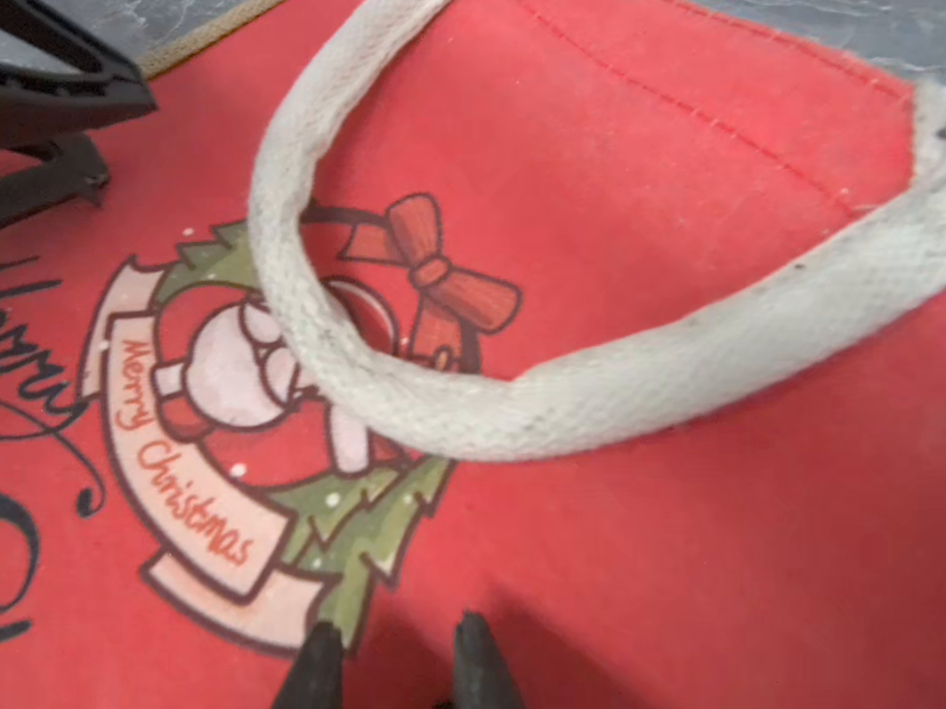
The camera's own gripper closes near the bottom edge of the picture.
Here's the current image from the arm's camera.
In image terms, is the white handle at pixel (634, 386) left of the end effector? No.
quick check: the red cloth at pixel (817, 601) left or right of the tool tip Right.
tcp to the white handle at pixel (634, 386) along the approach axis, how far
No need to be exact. 3 cm.
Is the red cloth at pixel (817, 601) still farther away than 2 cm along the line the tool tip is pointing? No.
